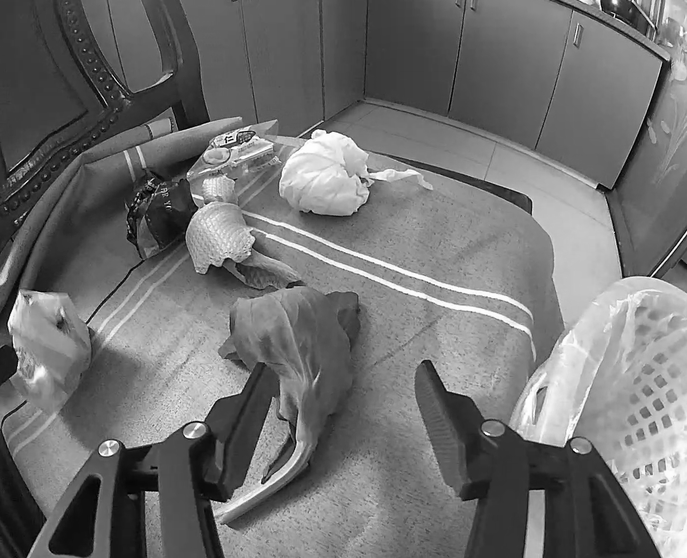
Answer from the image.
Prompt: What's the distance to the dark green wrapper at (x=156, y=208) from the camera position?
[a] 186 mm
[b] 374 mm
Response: [a]

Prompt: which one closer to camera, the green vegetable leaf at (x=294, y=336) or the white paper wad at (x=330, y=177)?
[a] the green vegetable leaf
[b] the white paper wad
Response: [a]

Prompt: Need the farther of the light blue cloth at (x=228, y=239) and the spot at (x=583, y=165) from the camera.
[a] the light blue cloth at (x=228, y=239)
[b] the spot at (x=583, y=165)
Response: [b]

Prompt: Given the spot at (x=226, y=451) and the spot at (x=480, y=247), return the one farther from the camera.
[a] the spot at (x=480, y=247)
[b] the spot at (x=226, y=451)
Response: [a]

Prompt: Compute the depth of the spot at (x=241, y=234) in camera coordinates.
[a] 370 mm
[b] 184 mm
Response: [b]

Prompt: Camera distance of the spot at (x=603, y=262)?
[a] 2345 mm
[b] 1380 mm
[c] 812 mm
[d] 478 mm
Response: [c]

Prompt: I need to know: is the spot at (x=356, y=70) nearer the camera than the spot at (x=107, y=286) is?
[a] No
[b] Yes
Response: [a]

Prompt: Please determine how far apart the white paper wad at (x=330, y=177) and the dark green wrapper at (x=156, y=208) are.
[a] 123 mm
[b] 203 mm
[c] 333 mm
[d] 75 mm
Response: [a]

